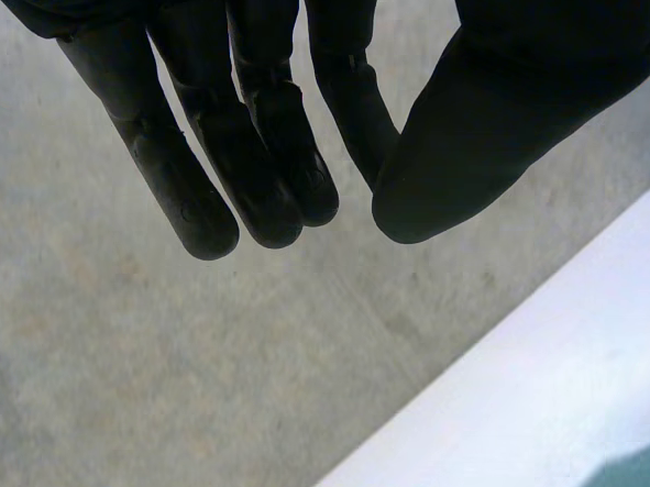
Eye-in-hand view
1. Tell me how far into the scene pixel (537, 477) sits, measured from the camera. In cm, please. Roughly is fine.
40 cm.
